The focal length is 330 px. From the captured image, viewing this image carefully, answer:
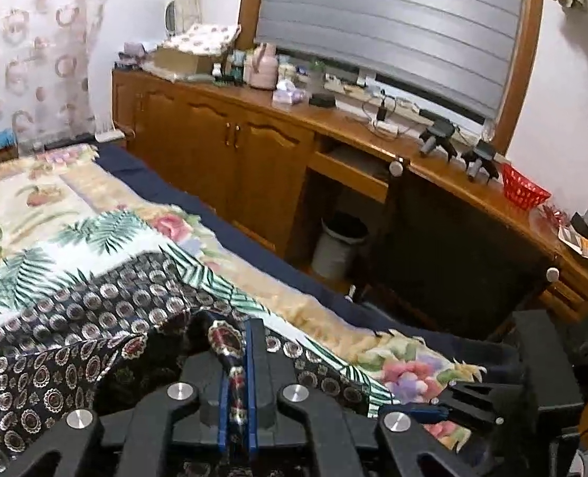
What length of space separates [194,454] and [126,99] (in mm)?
2033

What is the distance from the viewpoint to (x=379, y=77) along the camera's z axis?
4.442ft

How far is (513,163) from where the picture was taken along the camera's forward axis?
3.704 ft

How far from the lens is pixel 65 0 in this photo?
41.97 inches

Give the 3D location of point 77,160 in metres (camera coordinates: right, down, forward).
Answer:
(-0.788, -0.302, 0.993)

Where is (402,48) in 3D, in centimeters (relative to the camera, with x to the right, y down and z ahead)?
(52.1, -84.4, 123.2)

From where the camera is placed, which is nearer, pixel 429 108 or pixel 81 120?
pixel 429 108

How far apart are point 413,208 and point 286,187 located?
2.234 ft

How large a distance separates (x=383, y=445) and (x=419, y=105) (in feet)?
4.950

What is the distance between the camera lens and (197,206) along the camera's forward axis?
0.936 m

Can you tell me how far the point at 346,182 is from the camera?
1152mm

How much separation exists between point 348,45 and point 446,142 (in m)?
0.686

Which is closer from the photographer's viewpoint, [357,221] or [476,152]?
[476,152]

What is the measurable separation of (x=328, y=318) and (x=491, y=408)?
1.624ft

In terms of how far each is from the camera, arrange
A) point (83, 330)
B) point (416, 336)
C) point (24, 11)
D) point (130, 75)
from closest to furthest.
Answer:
point (83, 330), point (416, 336), point (24, 11), point (130, 75)

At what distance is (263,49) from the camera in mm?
1362

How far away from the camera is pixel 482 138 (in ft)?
3.894

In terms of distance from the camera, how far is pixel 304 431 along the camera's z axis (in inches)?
2.76

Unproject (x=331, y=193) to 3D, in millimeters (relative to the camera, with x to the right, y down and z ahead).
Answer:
(176, -205, 1496)

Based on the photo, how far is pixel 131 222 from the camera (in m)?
0.383

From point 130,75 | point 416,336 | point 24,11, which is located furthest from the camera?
point 130,75

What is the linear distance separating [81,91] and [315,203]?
1.478 meters

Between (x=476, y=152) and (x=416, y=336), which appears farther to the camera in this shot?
(x=476, y=152)
